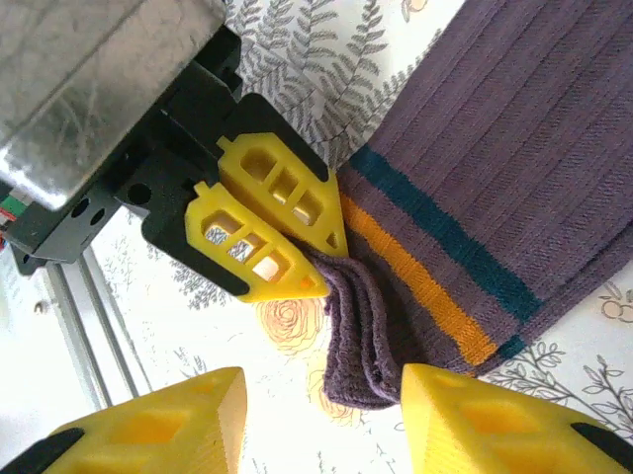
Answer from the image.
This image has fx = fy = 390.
> In the camera on the hand, the ribbed purple fabric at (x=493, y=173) is how much up or down from the gripper center line?
A. 3.5 centimetres up B. 3.5 centimetres down
A.
> Which side of the fingers is the ribbed purple fabric on, and how far over?
A. 5.9 centimetres right B. 5.9 centimetres left
A.
> Is the gripper going to be short of the ribbed purple fabric even after moving 4 centimetres in the direction it points?
A. Yes B. No
A.
